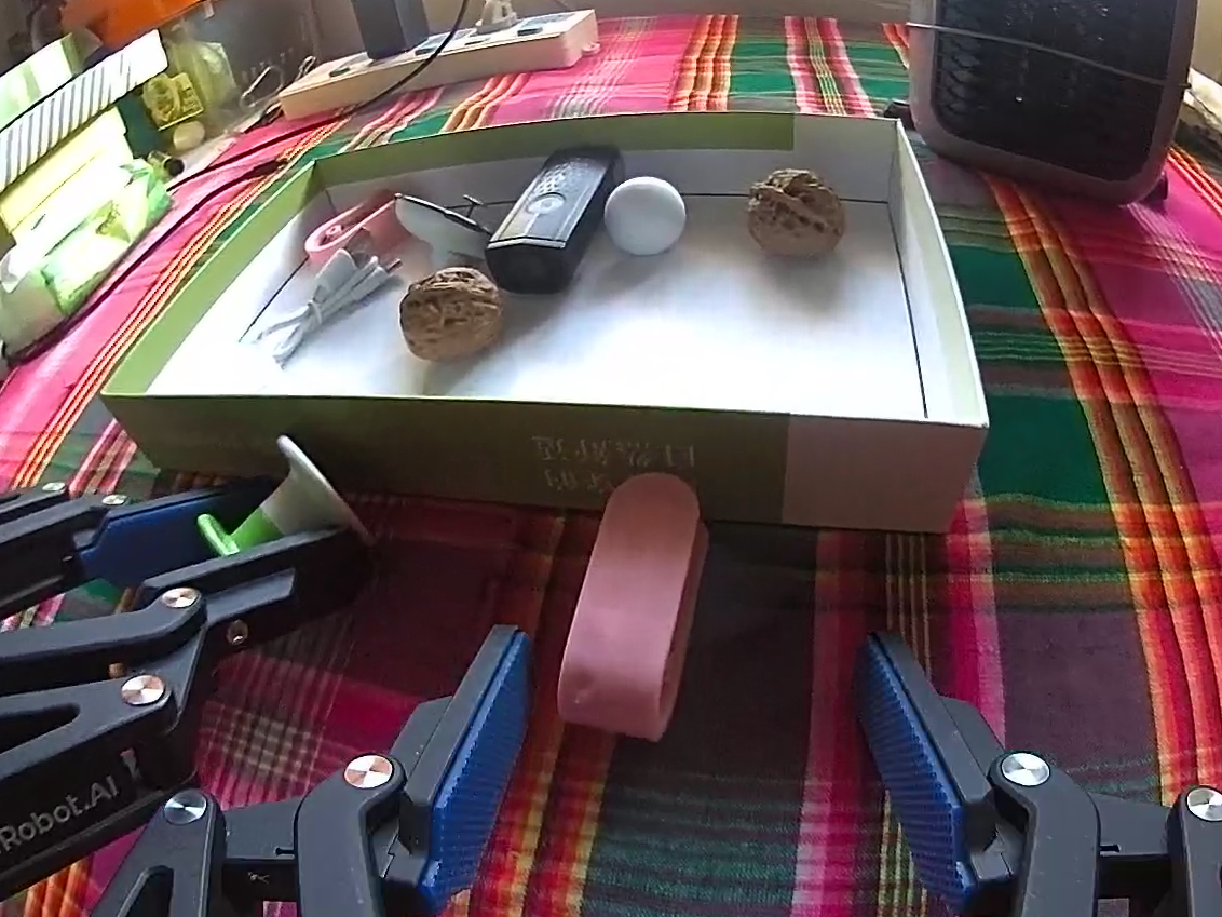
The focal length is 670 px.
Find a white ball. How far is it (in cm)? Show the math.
Location: (643, 215)
Opposite edges: (603, 216), (687, 216)
Span in pixels = 687 - 603 = 84 px
True span ≈ 2.6 cm
Depth = focal length · true span / span in pixels = 670 · 2.6 / 84 = 20.7 cm
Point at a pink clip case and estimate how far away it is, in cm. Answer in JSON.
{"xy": [636, 623], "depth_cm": 10.9}
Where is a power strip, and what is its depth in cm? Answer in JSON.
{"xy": [447, 56], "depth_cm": 36.7}
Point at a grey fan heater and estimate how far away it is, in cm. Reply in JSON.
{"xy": [1051, 40], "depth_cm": 18.2}
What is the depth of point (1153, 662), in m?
0.114
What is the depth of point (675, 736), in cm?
11.7
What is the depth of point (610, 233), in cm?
20.3
